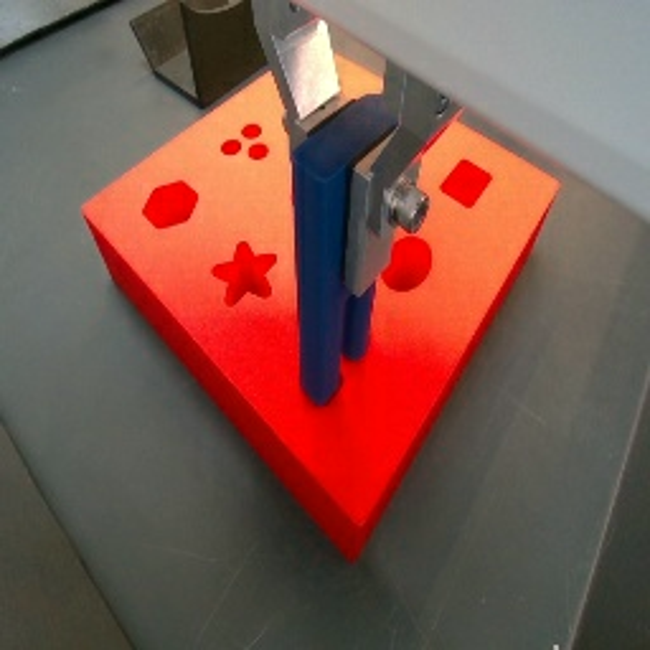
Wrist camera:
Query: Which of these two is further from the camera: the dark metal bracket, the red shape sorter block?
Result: the dark metal bracket
